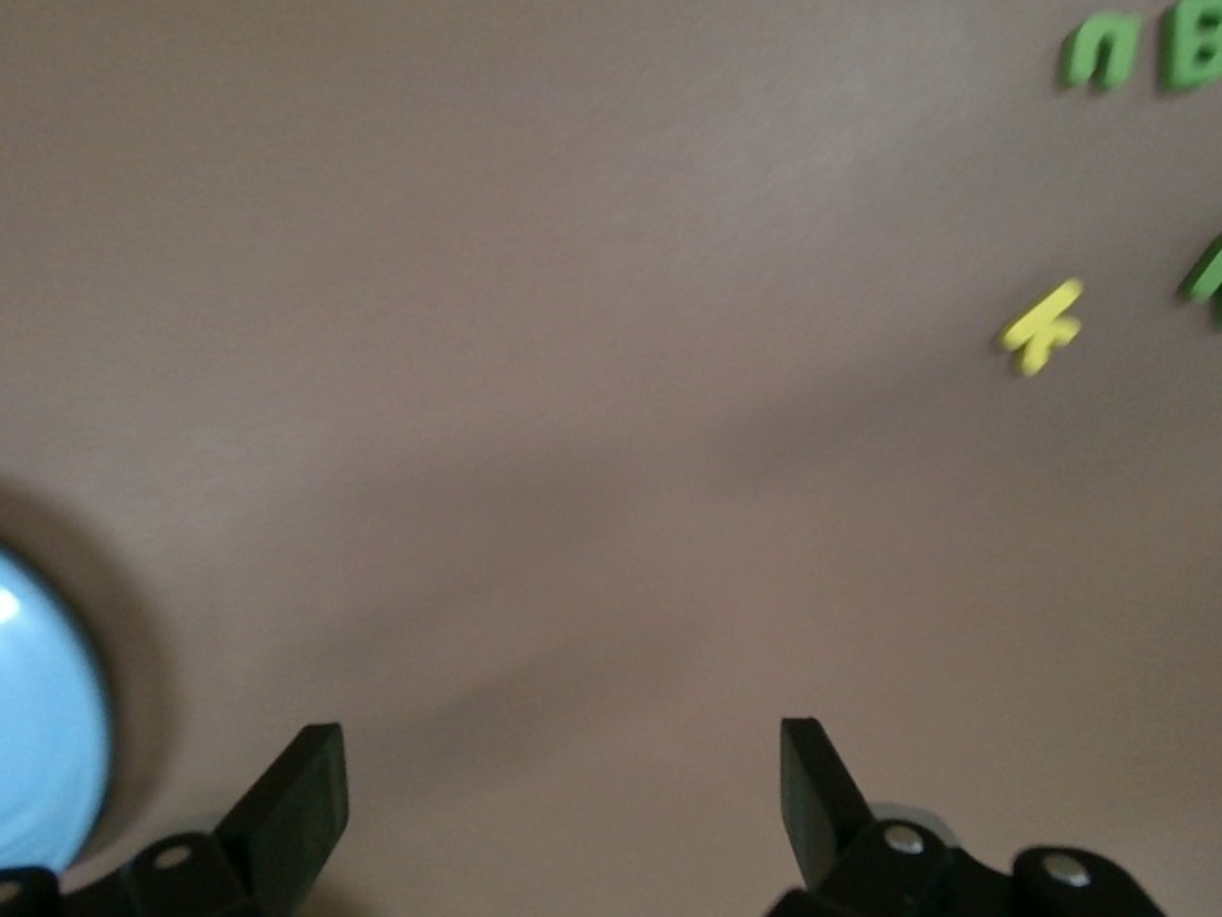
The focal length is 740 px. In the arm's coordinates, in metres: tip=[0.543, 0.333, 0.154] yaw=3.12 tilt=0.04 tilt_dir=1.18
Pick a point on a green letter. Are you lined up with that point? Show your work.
Green letter: pixel (1100, 52)
Where the gripper would land: (592, 541)
Gap right in the picture ≈ 0.208 m
Gap up in the picture ≈ 0.199 m
Picture right, in the arm's axes = (cos(yaw), sin(yaw)) = (cos(3.12), sin(3.12)) = (-1.000, 0.022)
Picture up, in the arm's axes = (-sin(yaw), cos(yaw)) = (-0.022, -1.000)
Move = gap right · picture right + gap up · picture up = 0.208 · (-1.000, 0.022) + 0.199 · (-0.022, -1.000) = (-0.212, -0.194) m
Target = tip + move = (0.543, 0.333) + (-0.212, -0.194) = (0.331, 0.139) m
Length of the move = √((-0.212)² + (-0.194)²) = 0.287 m
Lined up (within 0.02 m)? 0.287 ≥ 0.02, so no
